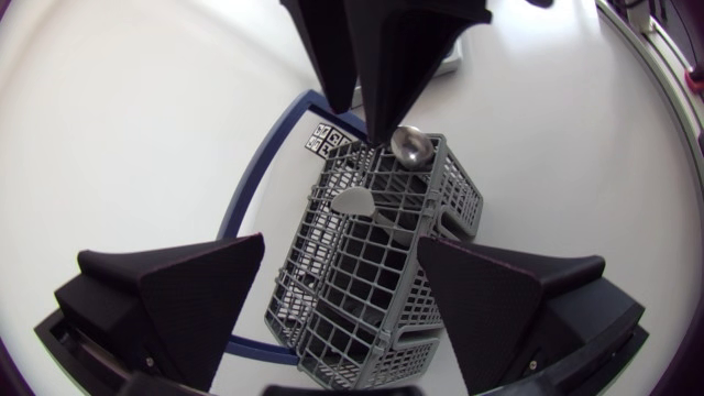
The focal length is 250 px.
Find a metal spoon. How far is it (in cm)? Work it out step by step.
Pixel: (411, 144)
Opposite edges: (397, 160), (423, 134)
Span in the image = sqrt((423 - 397)^2 + (160 - 134)^2) = 37 px
Actual span: about 2.7 cm
Distance = focal length * actual span / span in the image = 250 * 2.7 / 37 = 18.2 cm
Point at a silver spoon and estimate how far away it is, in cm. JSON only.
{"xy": [353, 202], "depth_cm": 18.0}
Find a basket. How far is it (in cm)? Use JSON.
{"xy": [353, 312], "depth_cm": 16.6}
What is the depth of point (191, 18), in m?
0.61
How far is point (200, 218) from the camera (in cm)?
58.5
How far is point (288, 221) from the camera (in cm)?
53.3
